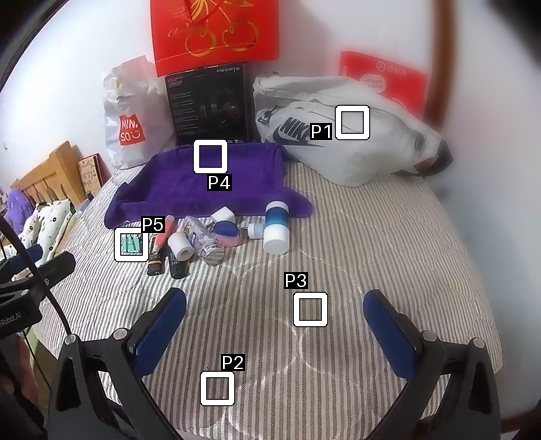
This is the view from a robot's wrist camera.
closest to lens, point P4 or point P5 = Point P5.
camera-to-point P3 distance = 23 centimetres.
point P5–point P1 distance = 44 centimetres.
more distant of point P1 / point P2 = Point P1.
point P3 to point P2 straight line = 14 centimetres.
